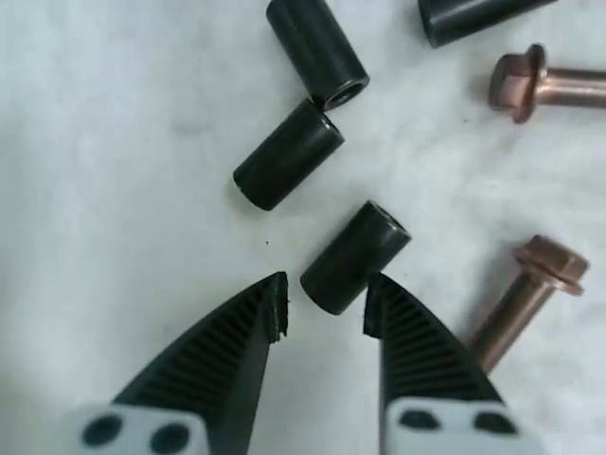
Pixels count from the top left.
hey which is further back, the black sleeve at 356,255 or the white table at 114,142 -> the white table
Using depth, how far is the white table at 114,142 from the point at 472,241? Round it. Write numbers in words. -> five inches
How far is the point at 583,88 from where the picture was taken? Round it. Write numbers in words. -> four inches
